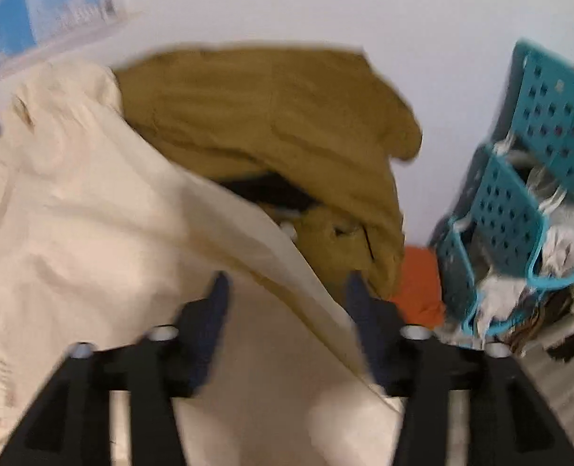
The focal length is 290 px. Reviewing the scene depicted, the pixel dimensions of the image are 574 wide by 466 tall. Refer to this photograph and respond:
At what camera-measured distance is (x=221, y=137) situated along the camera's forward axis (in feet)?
0.785

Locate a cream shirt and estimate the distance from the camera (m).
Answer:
[64, 232], 0.183 m

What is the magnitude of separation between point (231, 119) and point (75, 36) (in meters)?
0.310

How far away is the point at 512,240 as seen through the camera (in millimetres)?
426

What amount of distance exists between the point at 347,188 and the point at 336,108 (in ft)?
0.361

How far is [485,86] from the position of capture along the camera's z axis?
39.0 cm

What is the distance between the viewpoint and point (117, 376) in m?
0.064

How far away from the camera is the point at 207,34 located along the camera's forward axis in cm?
30.4

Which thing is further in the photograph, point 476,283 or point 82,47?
point 476,283

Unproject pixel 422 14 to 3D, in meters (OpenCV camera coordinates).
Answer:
(0.200, -0.315, 0.300)

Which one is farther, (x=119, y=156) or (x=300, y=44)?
(x=300, y=44)

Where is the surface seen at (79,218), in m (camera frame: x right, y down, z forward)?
(-0.167, -0.009, 0.190)

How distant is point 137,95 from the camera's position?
235 millimetres

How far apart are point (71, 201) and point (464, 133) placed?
628 millimetres

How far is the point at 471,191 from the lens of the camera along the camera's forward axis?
0.591 m

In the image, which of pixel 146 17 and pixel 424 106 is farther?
pixel 424 106

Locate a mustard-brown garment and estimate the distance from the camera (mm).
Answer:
[268, 123], 246 mm

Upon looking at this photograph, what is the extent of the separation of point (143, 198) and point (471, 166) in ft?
2.081

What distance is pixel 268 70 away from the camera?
270 mm
